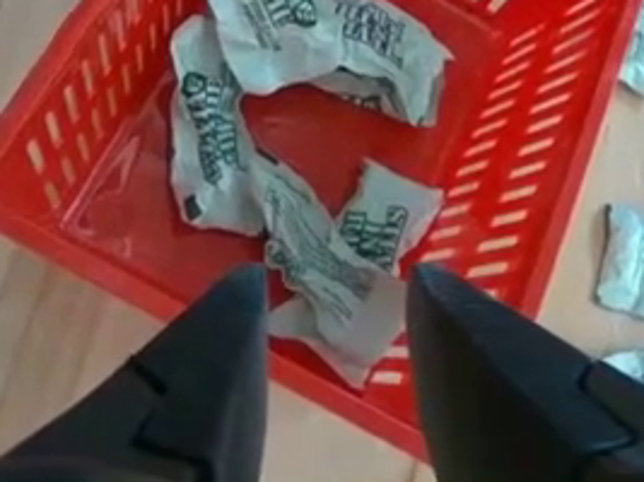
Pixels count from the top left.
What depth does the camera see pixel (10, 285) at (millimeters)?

around 190 millimetres

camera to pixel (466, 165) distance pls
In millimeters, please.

around 224 millimetres

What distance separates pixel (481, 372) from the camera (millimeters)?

around 82 millimetres

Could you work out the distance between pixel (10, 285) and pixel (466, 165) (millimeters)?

around 126 millimetres

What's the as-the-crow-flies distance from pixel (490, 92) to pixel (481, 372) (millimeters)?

around 166 millimetres

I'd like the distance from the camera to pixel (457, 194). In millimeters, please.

around 219 millimetres

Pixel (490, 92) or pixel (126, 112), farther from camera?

pixel (490, 92)

